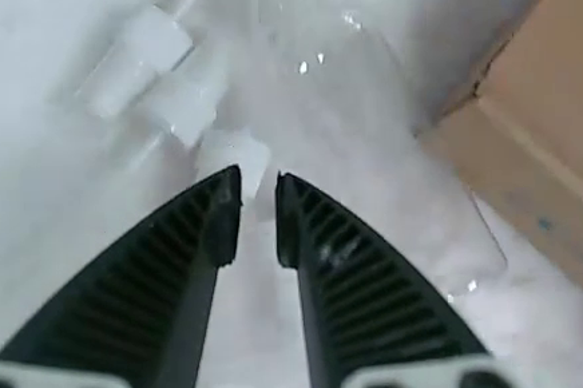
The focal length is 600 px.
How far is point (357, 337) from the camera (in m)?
0.090
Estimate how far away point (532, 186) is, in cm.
18.9
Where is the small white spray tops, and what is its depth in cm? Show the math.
Pixel: (137, 60)
Endpoints: (86, 102), (177, 21)
Apparent span = √((177 − 86)² + (102 − 21)²) = 122 px
Real span ≈ 4.7 cm
Depth = focal length × real span / apparent span = 600 × 4.7 / 122 = 23.1 cm
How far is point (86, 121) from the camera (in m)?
0.226
